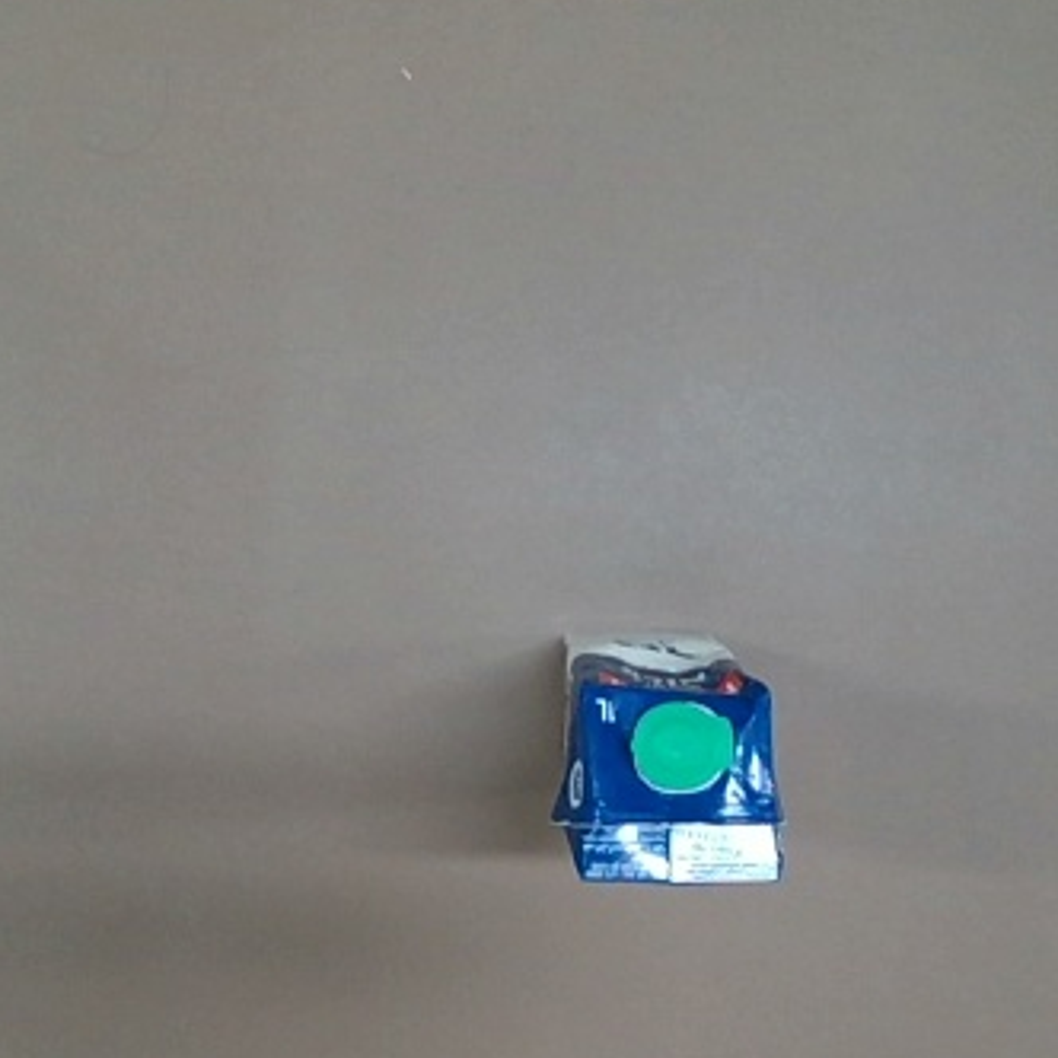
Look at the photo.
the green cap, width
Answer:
about 3.6cm
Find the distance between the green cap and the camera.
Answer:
about 43.3cm
